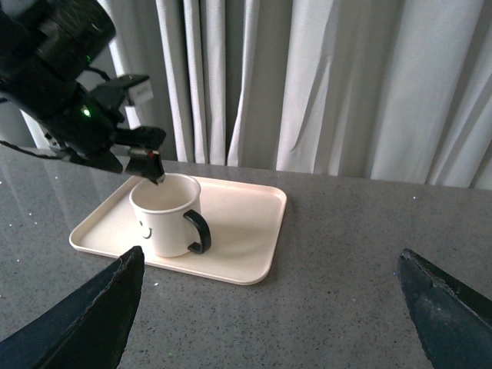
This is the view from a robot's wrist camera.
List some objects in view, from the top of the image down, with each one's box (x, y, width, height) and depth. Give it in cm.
1. white mug: [129, 174, 82, 84]; 38.5 cm
2. beige tray: [69, 177, 218, 108]; 50.1 cm

